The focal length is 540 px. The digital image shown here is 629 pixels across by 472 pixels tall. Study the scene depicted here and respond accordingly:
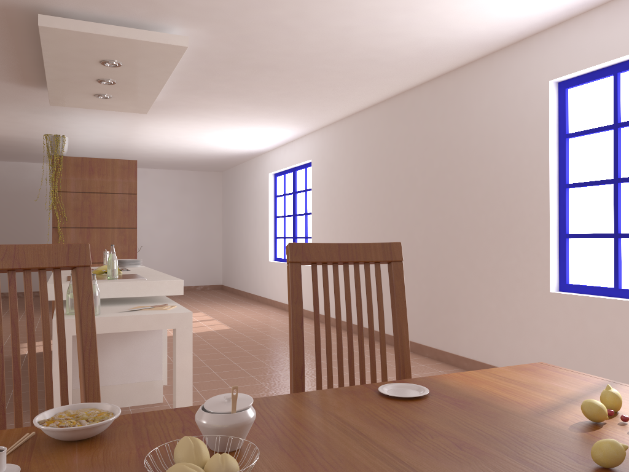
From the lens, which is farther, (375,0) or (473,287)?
(473,287)

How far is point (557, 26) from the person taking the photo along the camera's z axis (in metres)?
3.64

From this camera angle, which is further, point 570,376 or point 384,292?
point 384,292

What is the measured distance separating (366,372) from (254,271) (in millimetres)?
5420

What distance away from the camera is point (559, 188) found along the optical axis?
372 centimetres

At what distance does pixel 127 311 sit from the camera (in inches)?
127

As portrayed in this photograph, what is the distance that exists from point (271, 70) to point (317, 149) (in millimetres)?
2565

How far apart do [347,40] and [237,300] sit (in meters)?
6.28

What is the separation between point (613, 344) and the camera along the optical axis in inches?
128

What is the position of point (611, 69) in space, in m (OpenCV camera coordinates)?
(1.84, -1.03, 3.37)

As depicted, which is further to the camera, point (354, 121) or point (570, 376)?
point (354, 121)

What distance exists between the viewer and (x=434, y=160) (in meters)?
4.86

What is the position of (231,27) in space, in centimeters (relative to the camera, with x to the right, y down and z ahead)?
(-56, -141, 367)

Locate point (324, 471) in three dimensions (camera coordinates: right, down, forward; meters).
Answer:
(0.01, 0.34, 0.78)

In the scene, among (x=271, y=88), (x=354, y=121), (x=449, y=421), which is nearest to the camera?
(x=449, y=421)

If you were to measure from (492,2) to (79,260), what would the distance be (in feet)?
9.77

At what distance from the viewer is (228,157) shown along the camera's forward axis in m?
9.46

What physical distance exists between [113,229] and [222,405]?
5.86m

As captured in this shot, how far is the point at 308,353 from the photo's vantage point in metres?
5.11

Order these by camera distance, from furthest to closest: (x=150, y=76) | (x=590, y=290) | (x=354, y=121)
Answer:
(x=354, y=121)
(x=150, y=76)
(x=590, y=290)

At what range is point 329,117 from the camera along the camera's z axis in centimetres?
641

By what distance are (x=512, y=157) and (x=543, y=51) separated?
2.44 feet

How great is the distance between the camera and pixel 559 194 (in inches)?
146
